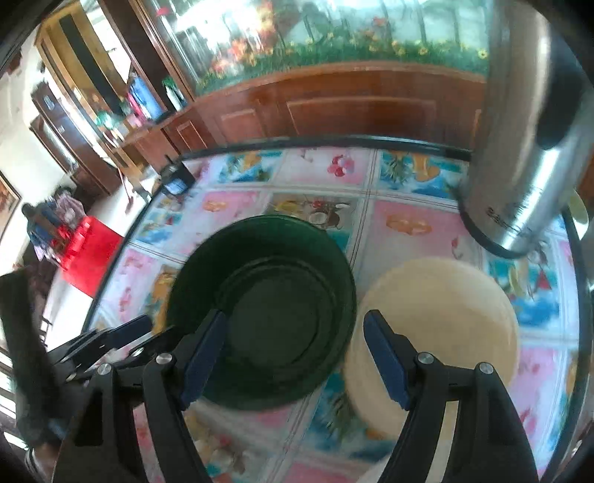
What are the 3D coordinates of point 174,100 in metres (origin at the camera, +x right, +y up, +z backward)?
(-0.715, 0.894, -1.000)

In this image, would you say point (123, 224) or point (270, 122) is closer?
point (270, 122)

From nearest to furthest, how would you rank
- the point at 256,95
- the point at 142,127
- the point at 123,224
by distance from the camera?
the point at 256,95
the point at 142,127
the point at 123,224

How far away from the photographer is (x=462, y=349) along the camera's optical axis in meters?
0.148

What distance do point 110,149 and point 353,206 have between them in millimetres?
2119

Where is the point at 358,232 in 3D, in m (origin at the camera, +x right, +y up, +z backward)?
(0.072, 0.022, -0.249)

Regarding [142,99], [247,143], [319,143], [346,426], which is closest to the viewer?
[346,426]

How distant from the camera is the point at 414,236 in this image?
226mm

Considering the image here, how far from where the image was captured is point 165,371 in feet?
0.207

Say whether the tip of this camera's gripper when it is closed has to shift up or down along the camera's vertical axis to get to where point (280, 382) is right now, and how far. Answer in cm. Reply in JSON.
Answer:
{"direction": "down", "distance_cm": 8.1}

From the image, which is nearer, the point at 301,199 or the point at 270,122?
the point at 301,199

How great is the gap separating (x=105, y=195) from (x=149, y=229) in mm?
3795

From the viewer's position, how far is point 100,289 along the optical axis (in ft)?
1.139

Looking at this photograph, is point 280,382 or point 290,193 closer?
point 280,382

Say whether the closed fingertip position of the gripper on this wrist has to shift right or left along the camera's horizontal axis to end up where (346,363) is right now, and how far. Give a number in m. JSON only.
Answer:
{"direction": "right", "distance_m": 0.035}

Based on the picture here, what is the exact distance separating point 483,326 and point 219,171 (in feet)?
1.497

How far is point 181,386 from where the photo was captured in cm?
6.1

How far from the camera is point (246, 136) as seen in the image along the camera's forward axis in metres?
1.159

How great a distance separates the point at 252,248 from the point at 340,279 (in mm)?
106

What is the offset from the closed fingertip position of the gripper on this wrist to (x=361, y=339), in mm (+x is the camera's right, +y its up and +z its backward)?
(47, -28, -25)

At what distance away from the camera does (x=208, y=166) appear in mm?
428

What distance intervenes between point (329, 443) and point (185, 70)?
58.33 inches

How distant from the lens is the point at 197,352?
77 mm

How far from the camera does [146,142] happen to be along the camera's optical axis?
1145 millimetres

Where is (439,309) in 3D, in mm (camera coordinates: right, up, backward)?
(130, -52, -171)

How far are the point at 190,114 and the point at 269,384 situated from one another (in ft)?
4.525

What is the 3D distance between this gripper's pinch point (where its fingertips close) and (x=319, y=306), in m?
0.091
